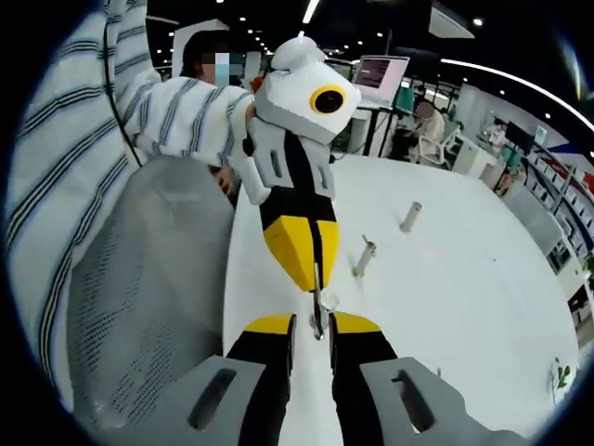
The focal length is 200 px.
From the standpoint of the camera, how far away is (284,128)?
5.75 inches

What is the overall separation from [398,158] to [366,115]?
656 mm

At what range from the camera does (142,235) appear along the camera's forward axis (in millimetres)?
165

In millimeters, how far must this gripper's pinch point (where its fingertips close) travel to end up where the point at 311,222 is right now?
65

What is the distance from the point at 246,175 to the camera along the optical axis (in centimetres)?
12.2

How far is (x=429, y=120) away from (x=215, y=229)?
7.684 feet

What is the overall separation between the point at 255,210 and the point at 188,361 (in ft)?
0.918

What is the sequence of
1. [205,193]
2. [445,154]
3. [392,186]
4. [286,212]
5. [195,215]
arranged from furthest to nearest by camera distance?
1. [445,154]
2. [392,186]
3. [205,193]
4. [195,215]
5. [286,212]

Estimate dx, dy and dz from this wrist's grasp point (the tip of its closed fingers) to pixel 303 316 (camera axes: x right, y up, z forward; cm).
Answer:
(-0.8, -4.8, 9.9)

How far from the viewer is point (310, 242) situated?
4.65 inches

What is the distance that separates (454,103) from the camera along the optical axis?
340.4 centimetres

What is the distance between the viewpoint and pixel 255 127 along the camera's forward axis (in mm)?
128

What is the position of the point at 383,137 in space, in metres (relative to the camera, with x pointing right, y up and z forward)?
(0.806, 0.935, 1.810)

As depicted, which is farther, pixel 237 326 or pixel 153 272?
pixel 237 326

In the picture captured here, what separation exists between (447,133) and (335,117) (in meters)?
2.464

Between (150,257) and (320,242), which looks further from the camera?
(150,257)

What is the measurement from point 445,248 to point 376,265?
0.605 feet

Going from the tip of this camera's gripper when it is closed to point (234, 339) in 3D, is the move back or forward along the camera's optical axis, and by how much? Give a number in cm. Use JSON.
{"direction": "forward", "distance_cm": 6.5}

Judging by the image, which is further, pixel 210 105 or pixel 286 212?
pixel 210 105

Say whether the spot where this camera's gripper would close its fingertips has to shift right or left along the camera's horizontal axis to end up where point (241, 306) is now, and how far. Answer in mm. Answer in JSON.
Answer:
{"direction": "left", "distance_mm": 86}

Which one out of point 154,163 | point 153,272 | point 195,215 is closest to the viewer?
point 153,272

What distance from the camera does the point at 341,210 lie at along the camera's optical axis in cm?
38.6

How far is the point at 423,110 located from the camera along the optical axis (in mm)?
1569

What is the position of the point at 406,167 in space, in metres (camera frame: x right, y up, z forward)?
(0.358, 0.212, 0.620)

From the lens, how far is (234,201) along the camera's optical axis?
0.388m

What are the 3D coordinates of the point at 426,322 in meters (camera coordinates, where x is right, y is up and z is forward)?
(0.171, -0.138, 0.220)

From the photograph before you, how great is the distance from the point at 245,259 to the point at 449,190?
67.1 centimetres
